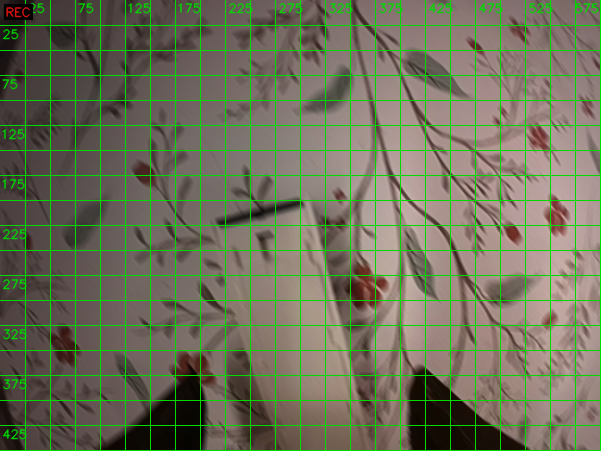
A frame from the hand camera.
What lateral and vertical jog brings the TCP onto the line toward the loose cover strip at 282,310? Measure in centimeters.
left by 1, up by 3
